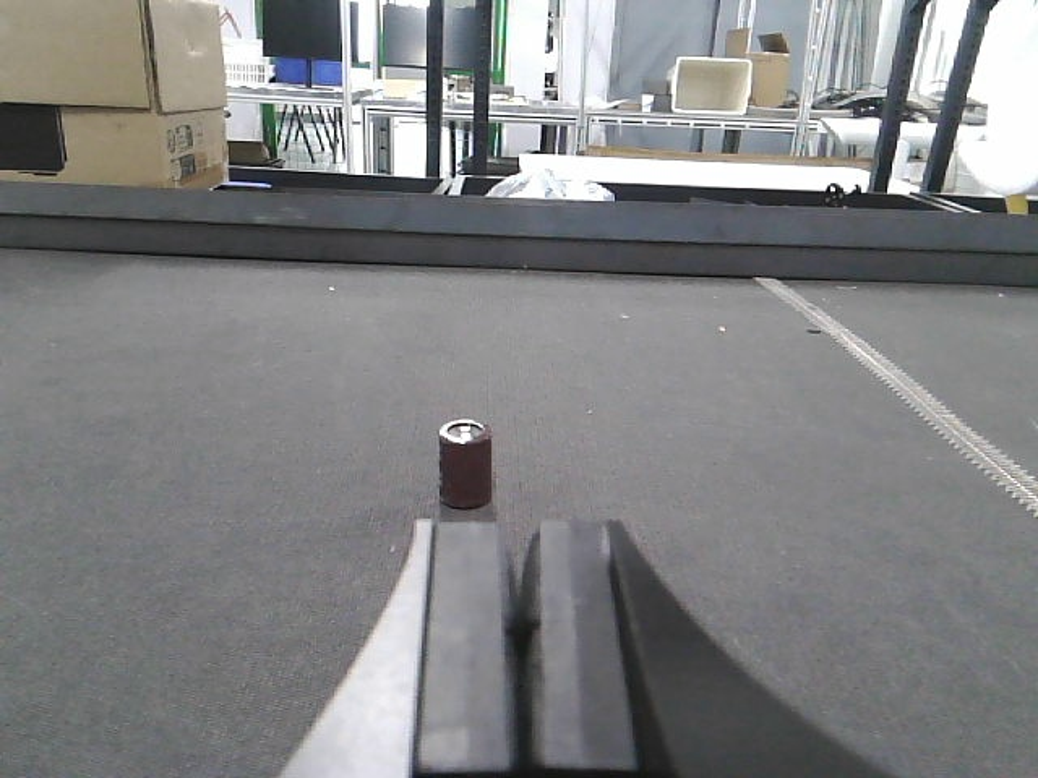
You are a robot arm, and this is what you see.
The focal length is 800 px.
Based on the photo, the length of the small dark brown round capacitor is estimated at 5 centimeters.
From the image, the width of the small dark brown round capacitor is estimated at 3 centimeters.
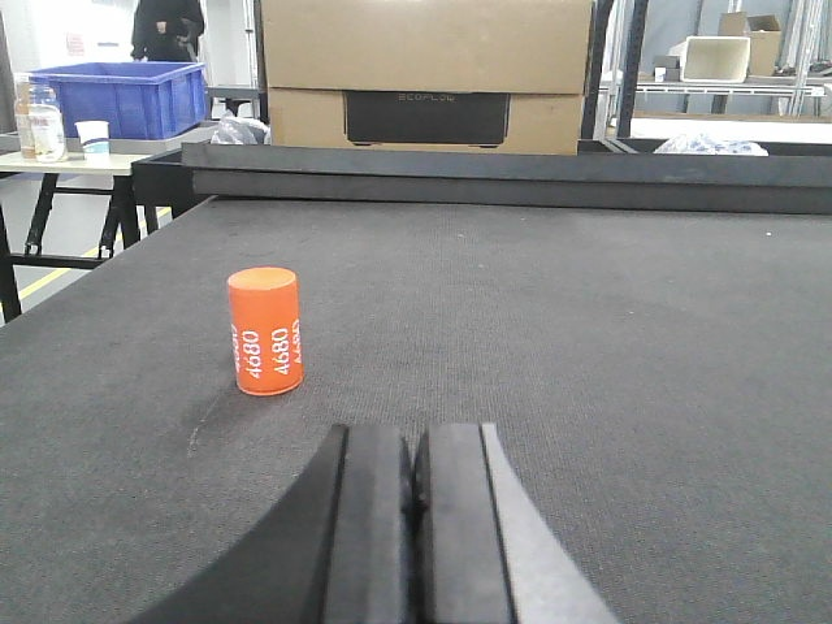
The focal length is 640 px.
Based on the photo, the length of the orange can is estimated at 9 centimeters.
From the image, the width of the orange can is estimated at 4 centimeters.
